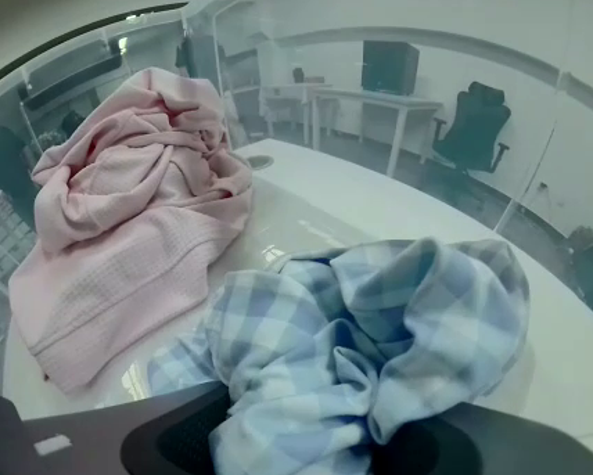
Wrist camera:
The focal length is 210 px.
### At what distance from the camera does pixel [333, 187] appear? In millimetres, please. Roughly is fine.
288 millimetres.

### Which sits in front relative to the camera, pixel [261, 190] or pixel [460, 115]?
Pixel [261, 190].

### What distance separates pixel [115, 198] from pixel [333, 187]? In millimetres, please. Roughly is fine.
251 millimetres.

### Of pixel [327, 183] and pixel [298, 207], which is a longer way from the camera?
Pixel [327, 183].

